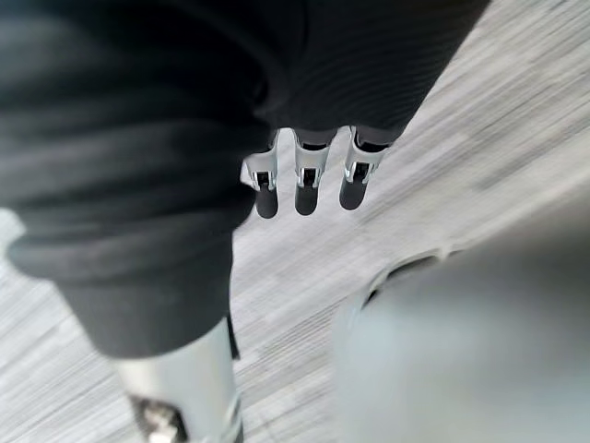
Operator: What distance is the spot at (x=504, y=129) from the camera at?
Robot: 55.8 cm
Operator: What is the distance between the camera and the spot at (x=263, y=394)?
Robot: 66.1 cm
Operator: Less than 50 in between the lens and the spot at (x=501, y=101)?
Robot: yes
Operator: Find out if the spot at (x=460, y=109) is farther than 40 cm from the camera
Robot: yes
